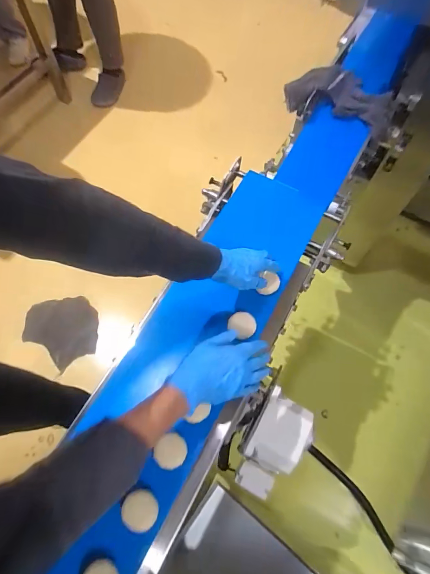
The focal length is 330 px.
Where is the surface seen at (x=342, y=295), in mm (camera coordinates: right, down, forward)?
(533, 40, 1387)

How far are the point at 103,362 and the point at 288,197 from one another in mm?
944

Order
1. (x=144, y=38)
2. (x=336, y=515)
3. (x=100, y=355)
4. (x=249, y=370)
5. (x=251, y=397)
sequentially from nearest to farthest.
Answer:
(x=249, y=370)
(x=251, y=397)
(x=336, y=515)
(x=100, y=355)
(x=144, y=38)

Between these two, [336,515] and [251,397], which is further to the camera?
[336,515]

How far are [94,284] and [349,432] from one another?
1.34 metres

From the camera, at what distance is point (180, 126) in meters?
1.80

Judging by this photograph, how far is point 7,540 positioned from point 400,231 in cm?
158.9

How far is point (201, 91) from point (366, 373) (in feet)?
7.13

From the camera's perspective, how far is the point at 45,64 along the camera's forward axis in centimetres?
187.6

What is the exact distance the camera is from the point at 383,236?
1438 millimetres

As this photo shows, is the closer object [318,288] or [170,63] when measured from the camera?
[318,288]

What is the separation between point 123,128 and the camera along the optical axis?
1.87 metres

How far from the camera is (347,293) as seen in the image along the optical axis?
1.40 m

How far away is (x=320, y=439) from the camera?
44.94 inches

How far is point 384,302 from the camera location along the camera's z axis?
139.0 cm

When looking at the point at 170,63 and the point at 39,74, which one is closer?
the point at 39,74

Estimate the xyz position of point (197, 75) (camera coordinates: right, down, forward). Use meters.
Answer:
(-0.122, -1.447, 2.358)

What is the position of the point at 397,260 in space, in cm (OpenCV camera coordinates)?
(78.3, -11.2, 143.1)

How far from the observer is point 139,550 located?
0.46 m

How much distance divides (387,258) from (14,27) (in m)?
2.50

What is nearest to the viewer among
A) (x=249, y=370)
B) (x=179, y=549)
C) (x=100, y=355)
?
(x=249, y=370)

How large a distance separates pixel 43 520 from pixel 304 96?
3.196 feet

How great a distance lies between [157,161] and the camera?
188.3cm
